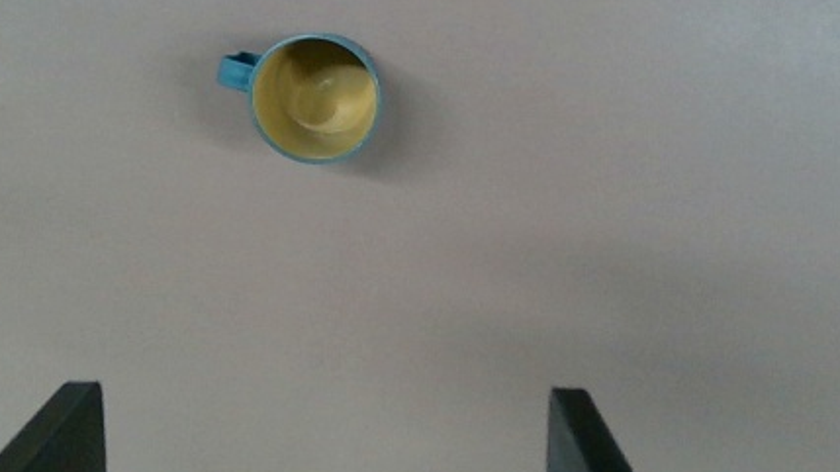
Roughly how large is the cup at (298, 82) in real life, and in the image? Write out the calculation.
True size ≈ 9.0 cm
Endpoints: (286, 40), (322, 160)
Apparent size = √((322 − 286)² + (160 − 40)²) = 125 px
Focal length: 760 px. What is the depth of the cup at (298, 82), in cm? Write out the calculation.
Distance = focal length × true size ÷ apparent size = 760 × 9.0 ÷ 125 = 54.7 cm
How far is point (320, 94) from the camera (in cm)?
56.9
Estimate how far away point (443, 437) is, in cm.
61.2
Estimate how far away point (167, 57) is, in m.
0.569
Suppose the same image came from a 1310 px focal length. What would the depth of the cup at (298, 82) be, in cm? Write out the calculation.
Distance = focal length × true size ÷ apparent size = 1310 × 9.0 ÷ 125 = 94.3 cm
